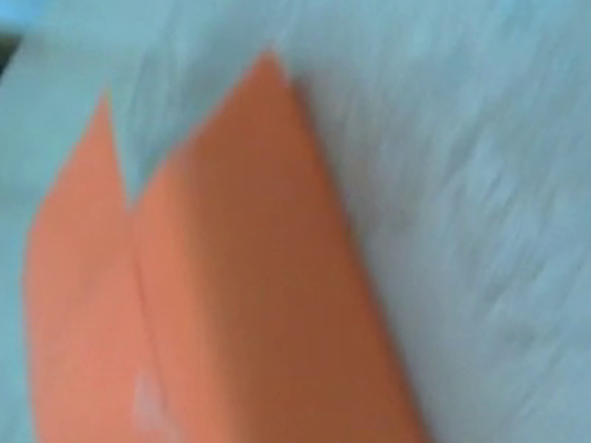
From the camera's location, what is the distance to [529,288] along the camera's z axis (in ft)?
0.80

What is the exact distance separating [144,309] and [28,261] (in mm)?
120

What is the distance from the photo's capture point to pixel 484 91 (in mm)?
263

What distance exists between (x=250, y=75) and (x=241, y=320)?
0.327 ft

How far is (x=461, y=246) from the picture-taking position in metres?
0.27

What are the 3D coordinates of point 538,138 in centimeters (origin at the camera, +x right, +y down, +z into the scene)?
(6.8, -2.4, 24.4)

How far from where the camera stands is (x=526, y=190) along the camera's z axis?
0.25 m

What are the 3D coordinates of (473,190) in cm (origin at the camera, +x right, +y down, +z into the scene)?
(5.4, -1.0, 26.5)

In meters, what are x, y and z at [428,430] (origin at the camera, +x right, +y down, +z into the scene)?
(0.042, 0.066, 0.276)

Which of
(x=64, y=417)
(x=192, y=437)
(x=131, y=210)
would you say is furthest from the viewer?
(x=64, y=417)

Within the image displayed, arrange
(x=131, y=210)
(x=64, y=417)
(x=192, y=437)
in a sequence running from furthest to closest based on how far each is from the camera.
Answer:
1. (x=64, y=417)
2. (x=131, y=210)
3. (x=192, y=437)

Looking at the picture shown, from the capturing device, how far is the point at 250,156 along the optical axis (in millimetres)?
301

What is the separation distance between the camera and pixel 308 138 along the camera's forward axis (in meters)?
0.32

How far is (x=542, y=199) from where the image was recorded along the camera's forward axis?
241 mm

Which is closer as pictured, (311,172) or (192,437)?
(192,437)

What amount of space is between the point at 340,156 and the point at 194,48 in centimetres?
13.4

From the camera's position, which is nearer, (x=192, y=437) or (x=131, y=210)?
(x=192, y=437)

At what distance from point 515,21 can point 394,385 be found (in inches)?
4.60

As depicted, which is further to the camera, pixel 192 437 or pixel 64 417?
pixel 64 417

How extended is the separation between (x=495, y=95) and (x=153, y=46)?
0.25 meters

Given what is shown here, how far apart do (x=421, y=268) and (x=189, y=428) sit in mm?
87

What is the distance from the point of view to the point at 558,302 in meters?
0.23

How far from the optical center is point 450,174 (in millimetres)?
274
